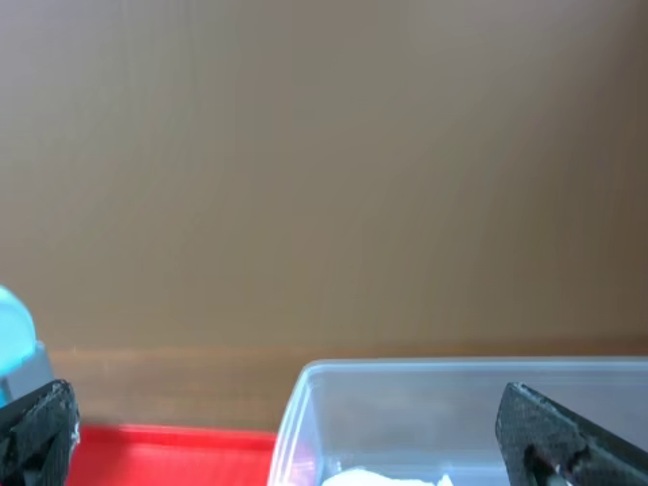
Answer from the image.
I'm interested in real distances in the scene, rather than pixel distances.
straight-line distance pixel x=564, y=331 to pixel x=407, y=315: 21.2 centimetres.
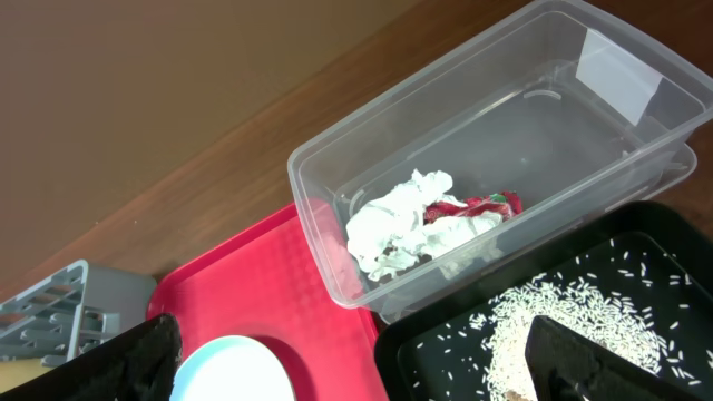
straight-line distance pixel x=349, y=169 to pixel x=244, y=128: 26.8 centimetres.
